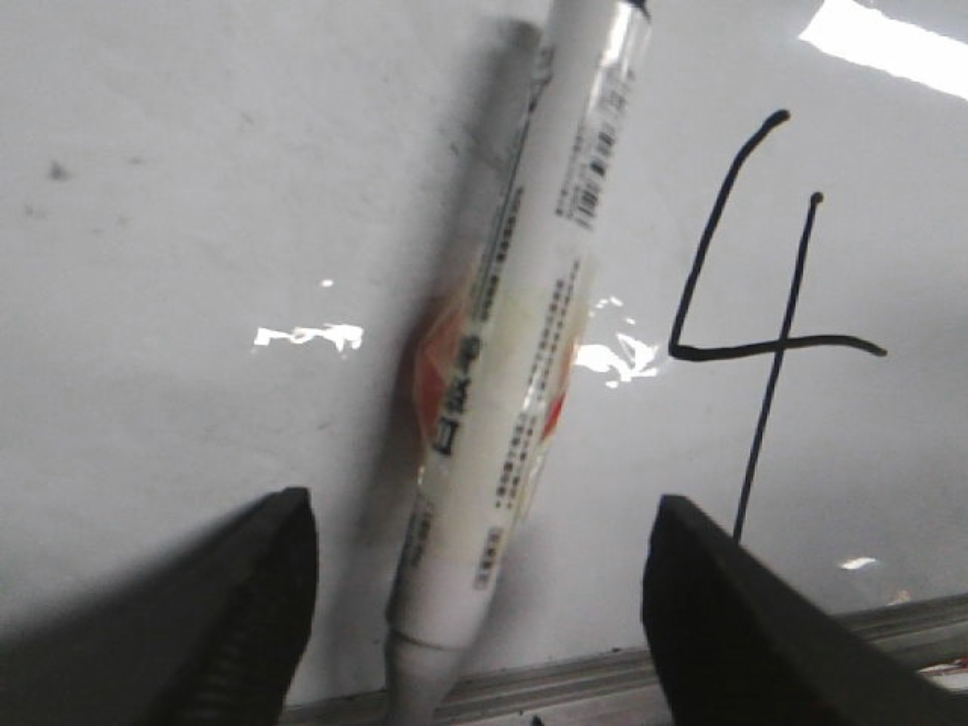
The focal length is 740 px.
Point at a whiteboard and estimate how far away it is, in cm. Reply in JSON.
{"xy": [250, 188], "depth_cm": 11.6}
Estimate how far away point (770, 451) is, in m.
0.184
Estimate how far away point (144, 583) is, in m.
0.119
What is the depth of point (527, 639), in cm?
15.8
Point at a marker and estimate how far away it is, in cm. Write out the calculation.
Pixel: (502, 347)
Endpoints: (429, 338), (567, 378)
Span in the image = sqrt((567 - 429)^2 + (378 - 338)^2) = 144 px
Actual span ≈ 2.4 cm
Distance from the camera = focal length * actual span / span in the image = 740 * 2.4 / 144 = 12.3 cm
